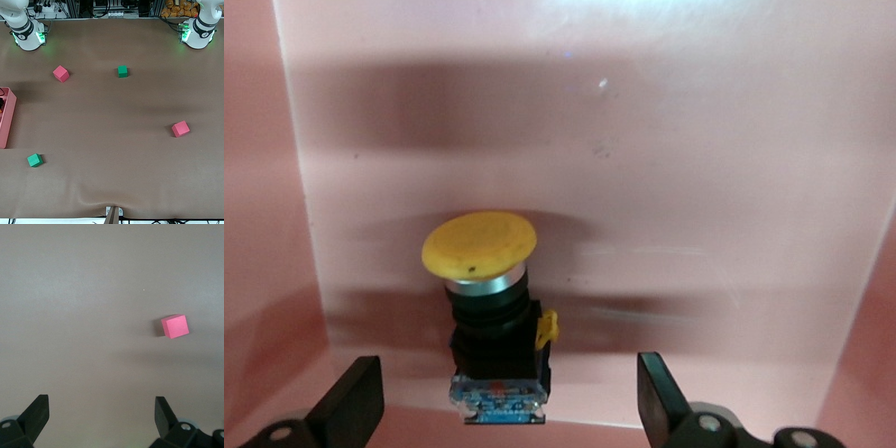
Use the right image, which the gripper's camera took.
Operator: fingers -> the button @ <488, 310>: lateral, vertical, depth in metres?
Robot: 0.006 m left, 0.027 m up, 0.016 m back
